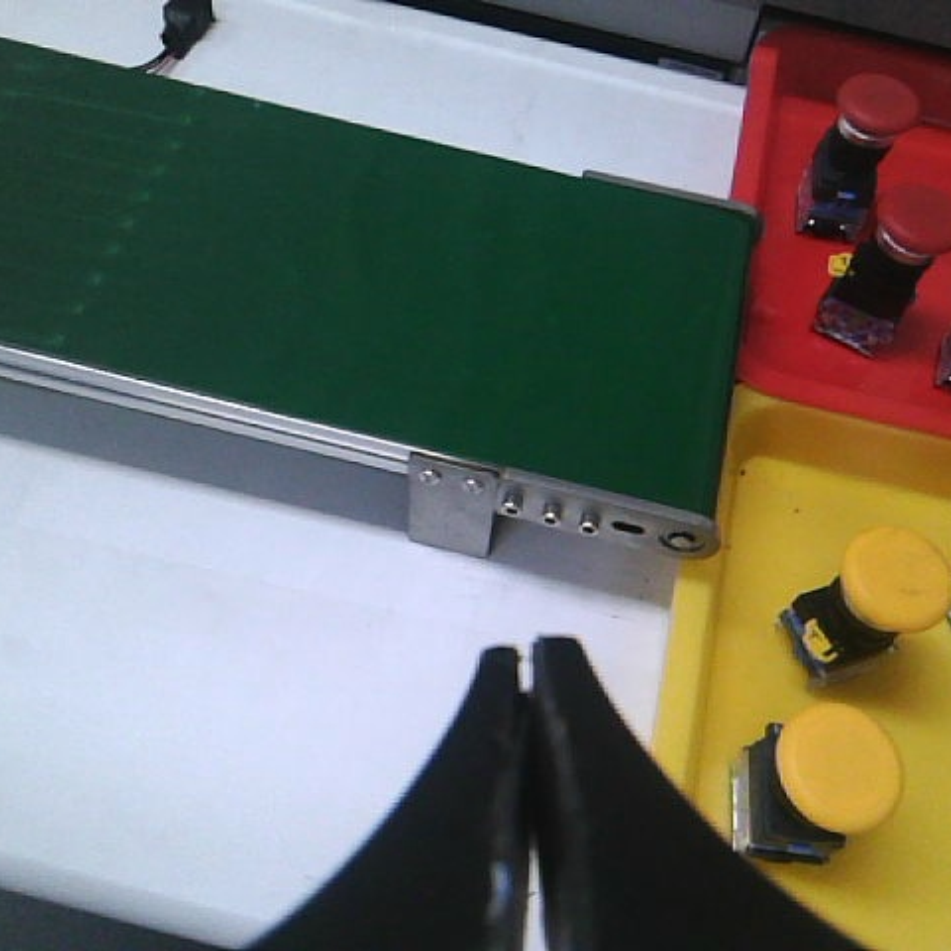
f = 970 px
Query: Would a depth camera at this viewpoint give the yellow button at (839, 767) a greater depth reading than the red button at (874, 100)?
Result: no
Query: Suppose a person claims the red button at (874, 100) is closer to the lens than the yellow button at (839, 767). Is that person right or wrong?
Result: wrong
